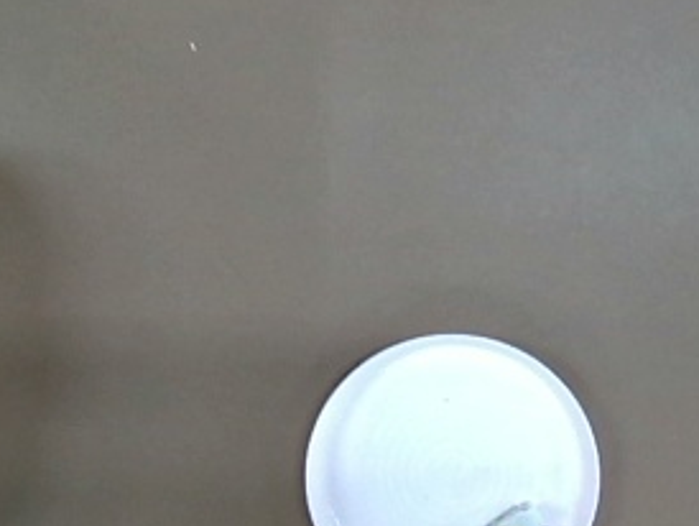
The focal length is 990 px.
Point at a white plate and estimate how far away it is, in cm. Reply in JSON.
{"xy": [447, 430], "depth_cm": 62.5}
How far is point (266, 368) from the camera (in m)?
0.631
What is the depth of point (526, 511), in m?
0.627
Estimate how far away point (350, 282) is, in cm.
62.1
